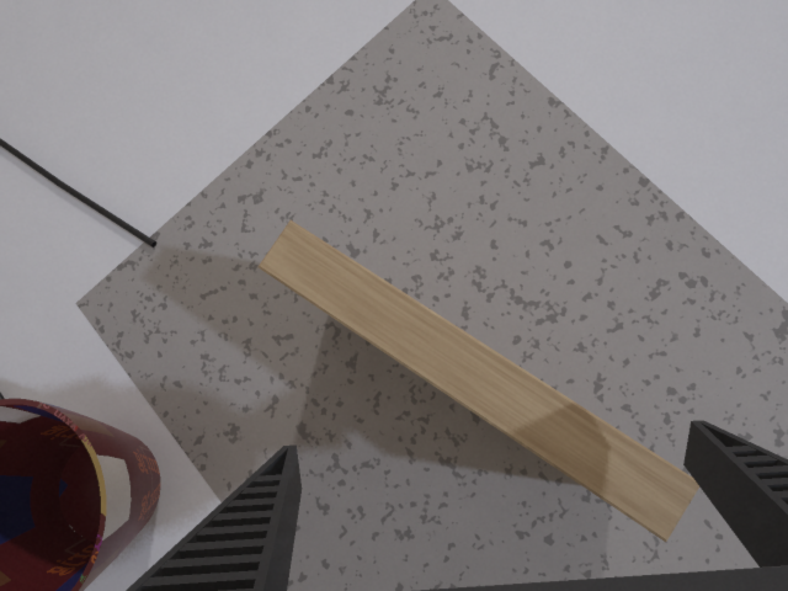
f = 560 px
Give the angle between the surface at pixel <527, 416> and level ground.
0°
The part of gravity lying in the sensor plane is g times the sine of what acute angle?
13°
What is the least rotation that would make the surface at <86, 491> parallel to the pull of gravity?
90°
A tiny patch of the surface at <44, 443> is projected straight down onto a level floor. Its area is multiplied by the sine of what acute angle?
16°
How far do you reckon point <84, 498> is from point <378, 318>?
8 inches
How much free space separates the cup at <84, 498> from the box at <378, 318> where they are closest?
4 inches
